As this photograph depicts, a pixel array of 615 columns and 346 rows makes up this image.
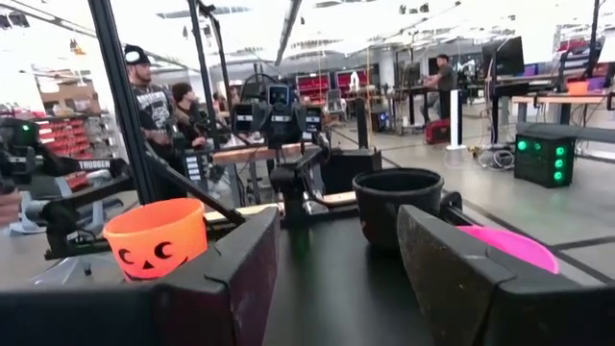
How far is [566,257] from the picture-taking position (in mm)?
1908

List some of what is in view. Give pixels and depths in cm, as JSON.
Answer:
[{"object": "orange bucket", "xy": [157, 239], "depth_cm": 52.3}]

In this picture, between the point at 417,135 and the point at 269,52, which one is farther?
the point at 417,135

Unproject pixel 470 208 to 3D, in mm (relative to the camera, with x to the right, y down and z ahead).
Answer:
(1465, 326, 2763)

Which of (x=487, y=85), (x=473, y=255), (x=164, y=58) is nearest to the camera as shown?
(x=473, y=255)

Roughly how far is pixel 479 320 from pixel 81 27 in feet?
16.22

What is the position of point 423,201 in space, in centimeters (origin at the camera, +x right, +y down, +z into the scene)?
(21.0, 5.3, 55.6)

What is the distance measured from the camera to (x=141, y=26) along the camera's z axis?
4.24 m

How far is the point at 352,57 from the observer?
5.31 m

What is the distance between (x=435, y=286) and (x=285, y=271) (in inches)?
21.53

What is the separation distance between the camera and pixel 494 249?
7.4 centimetres

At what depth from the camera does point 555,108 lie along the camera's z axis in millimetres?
3460

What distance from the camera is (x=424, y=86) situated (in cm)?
517.0

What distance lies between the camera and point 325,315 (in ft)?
1.53

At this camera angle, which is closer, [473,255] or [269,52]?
[473,255]

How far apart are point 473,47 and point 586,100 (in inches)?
115.02

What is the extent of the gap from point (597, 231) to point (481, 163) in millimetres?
1912

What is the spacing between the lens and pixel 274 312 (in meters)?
0.49
